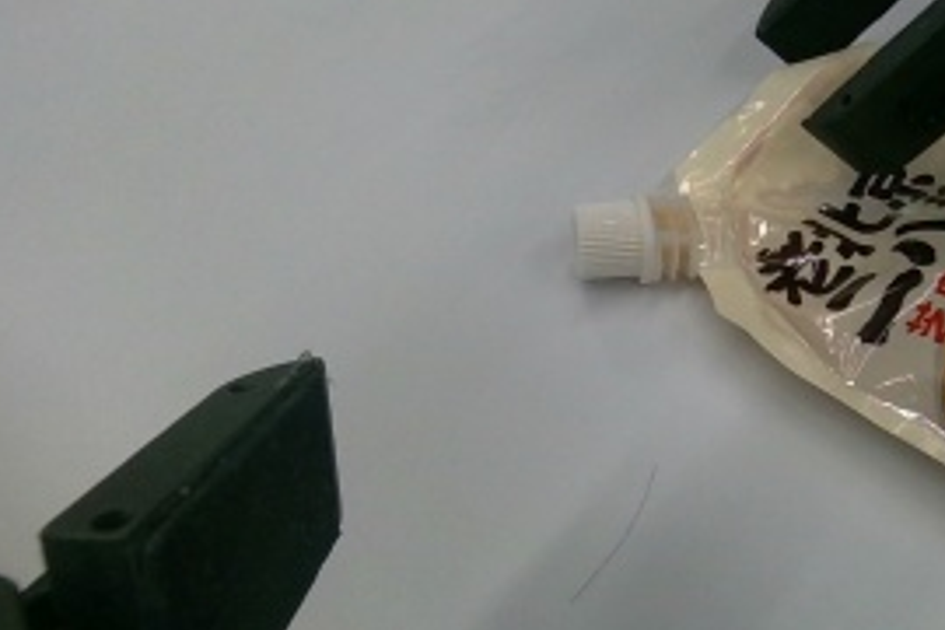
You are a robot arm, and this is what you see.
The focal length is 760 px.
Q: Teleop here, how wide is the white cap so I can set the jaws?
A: approximately 1.8cm
